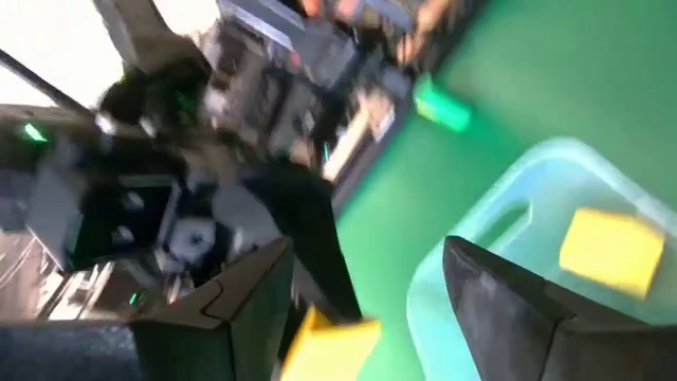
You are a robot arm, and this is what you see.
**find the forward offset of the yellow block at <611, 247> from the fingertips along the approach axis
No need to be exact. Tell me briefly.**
That'd be 60 millimetres.

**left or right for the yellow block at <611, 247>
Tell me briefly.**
Looks like right.

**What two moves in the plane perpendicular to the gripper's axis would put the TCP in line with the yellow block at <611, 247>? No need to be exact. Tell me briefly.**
Shift 131 millimetres to the right and 31 millimetres down.

